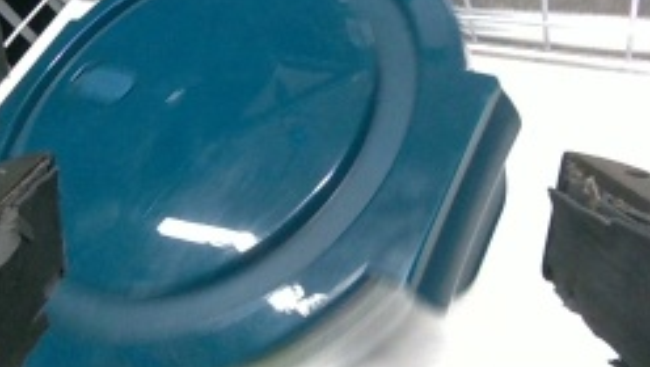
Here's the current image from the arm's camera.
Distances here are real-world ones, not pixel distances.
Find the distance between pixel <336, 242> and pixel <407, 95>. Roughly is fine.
4 cm

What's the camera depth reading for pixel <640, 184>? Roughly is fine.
9 cm

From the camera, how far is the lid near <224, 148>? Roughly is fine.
14 cm

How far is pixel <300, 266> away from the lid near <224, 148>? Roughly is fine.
4 cm

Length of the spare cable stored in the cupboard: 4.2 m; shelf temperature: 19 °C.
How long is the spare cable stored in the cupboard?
The spare cable is 4.2 m long.

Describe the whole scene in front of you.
A glossy teal-blue lid with a large round recessed area and a tab at its edge fills much of the view, over a bright white surface. The worn, dark jaws of your gripper show at the left and right edges. White wire bars run along the top of the scene.

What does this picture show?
It shows a shiny teal-blue lid up close between the dark jaws of your gripper, with a white surface and white wire bars behind it.

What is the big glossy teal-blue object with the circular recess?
It looks like a plastic container lid.

